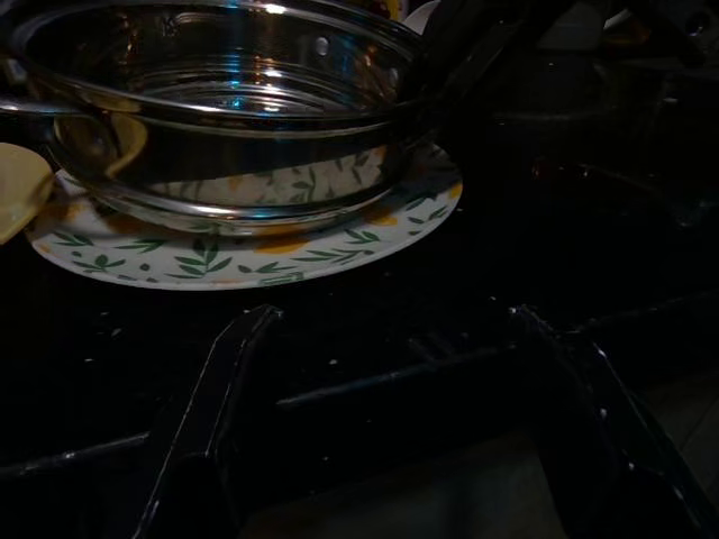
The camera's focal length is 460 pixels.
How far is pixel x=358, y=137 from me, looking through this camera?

About 16.9 centimeters.

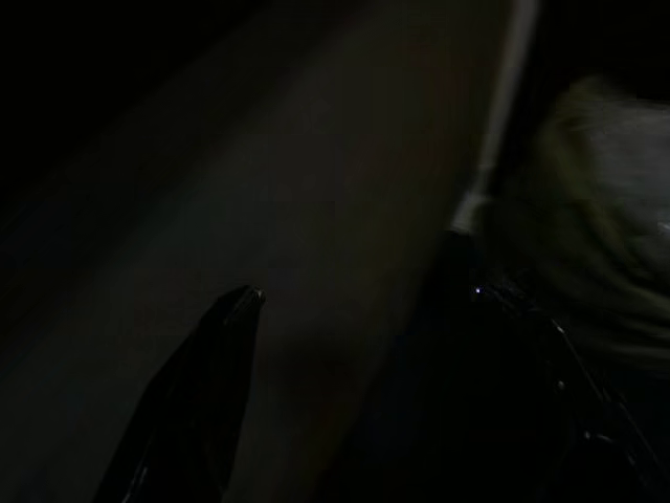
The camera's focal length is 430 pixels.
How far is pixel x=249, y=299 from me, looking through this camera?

About 10.4 centimeters.

